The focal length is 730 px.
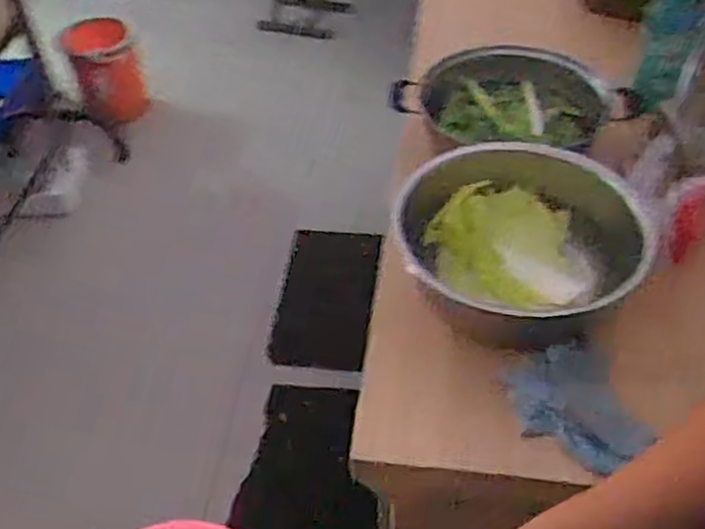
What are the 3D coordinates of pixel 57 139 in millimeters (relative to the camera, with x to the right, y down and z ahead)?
(-872, -371, 2174)

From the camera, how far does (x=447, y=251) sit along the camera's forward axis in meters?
0.891

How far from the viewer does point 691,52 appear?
3.360ft

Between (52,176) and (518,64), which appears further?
(52,176)

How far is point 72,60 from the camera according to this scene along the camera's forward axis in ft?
7.628

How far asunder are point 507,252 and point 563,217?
0.282 feet

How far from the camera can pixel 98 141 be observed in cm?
223.1

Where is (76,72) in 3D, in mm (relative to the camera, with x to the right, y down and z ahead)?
(-877, -610, 2337)

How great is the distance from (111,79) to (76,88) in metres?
0.113

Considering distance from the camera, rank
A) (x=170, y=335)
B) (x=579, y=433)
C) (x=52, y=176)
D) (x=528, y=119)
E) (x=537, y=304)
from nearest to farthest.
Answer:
1. (x=579, y=433)
2. (x=537, y=304)
3. (x=528, y=119)
4. (x=170, y=335)
5. (x=52, y=176)

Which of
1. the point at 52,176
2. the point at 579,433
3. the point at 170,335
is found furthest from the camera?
the point at 52,176

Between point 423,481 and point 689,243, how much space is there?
44.5 centimetres

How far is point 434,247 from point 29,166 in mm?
1696

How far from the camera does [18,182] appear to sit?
2.177 m

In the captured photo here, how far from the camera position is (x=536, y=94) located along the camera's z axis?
3.627 feet

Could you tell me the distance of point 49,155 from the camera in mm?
2173

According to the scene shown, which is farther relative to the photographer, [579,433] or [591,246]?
[591,246]

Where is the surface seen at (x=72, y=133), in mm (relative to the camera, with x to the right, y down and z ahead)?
(-824, -387, 2164)

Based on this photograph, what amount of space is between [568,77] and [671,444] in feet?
2.508

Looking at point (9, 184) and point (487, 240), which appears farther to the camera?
point (9, 184)

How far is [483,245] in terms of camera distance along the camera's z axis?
89.9 cm

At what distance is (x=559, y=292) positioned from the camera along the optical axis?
0.845 m

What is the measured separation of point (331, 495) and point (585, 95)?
2.292ft
